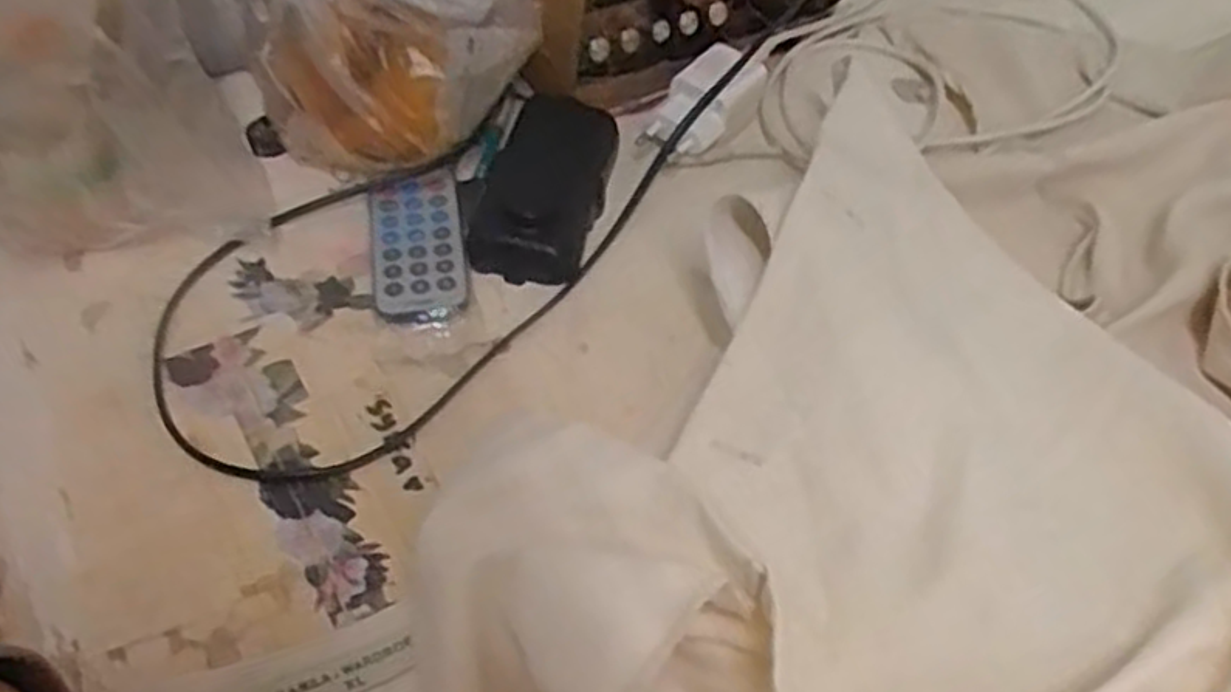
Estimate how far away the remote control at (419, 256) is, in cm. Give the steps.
Edge pixels: (404, 179), (426, 323)
Actual size parallel to the image plane ≈ 6.4 cm
Apparent size = √((426 - 404)² + (323 - 179)²) = 146 px
Focal length ≈ 1000 px
Distance = focal length × actual size / apparent size = 1000 × 6.4 / 146 = 43.8 cm
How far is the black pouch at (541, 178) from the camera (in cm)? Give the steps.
Edge pixels: (578, 100), (506, 281)
Actual size parallel to the image plane ≈ 9.2 cm
Apparent size = √((578 - 506)² + (281 - 100)²) = 195 px
Distance = focal length × actual size / apparent size = 1000 × 9.2 / 195 = 47.2 cm
